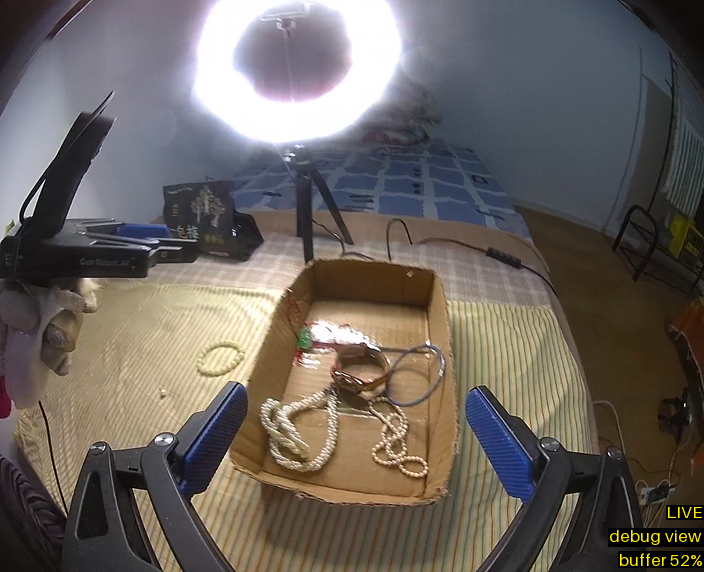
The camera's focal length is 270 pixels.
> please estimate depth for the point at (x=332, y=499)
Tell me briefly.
About 6.4 inches.
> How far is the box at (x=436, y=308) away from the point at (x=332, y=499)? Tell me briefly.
9.1 inches
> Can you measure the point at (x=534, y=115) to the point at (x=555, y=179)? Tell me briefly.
Just about 17.3 inches.
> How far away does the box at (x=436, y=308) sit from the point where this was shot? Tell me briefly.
Its depth is about 12.1 inches.
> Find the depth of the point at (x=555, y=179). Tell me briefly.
About 48.2 inches.
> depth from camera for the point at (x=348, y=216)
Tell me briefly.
It's 22.0 inches away.
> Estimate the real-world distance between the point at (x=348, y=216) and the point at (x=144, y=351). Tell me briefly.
They're about 18.5 inches apart.
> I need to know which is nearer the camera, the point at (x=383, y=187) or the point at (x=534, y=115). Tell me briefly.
I'd say the point at (x=383, y=187).
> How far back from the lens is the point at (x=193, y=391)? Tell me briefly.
Approximately 10.9 inches.
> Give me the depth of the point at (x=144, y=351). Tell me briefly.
Estimated at 12.5 inches.
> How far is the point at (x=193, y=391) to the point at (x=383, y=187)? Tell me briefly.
It's about 27.2 inches.
